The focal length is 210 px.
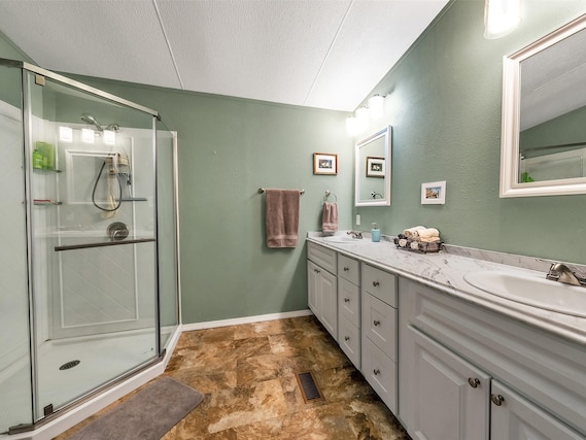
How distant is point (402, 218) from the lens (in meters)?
1.63

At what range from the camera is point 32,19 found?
1366 mm

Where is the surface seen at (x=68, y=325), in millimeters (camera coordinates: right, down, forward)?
(-1798, 847, 1834)

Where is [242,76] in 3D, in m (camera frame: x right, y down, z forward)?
(-0.41, -1.19, 1.80)

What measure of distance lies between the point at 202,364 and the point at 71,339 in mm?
1122

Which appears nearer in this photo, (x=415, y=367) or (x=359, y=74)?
(x=415, y=367)

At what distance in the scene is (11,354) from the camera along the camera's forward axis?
57.7 inches

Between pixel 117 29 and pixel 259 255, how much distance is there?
1916mm

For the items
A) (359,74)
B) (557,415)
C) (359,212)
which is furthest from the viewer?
(359,212)

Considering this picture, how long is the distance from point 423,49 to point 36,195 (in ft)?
8.93

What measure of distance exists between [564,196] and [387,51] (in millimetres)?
1385

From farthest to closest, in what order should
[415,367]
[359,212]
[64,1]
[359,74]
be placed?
[359,212] → [359,74] → [64,1] → [415,367]

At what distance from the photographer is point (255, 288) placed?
222cm

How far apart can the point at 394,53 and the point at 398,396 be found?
2.13m

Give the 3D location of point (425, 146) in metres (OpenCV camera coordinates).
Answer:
(0.91, -0.49, 1.39)

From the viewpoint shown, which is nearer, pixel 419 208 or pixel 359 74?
pixel 419 208

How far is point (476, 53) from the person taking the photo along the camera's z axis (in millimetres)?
1078

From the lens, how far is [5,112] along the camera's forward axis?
145 centimetres

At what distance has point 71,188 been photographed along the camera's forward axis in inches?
70.8

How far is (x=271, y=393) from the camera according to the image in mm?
1327

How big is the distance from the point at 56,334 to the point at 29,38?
2123mm

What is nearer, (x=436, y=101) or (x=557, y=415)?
(x=557, y=415)

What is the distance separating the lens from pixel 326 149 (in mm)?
2294
